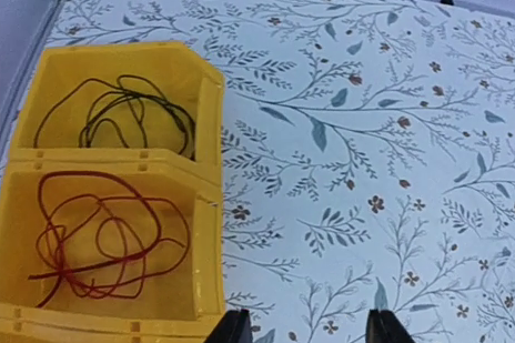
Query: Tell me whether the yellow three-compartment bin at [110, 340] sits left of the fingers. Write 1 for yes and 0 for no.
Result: 1
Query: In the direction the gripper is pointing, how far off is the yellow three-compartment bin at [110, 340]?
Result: Roughly 5.4 cm.
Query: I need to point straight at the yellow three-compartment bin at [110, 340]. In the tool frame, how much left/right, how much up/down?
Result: Left 12.4 cm and down 11.0 cm.
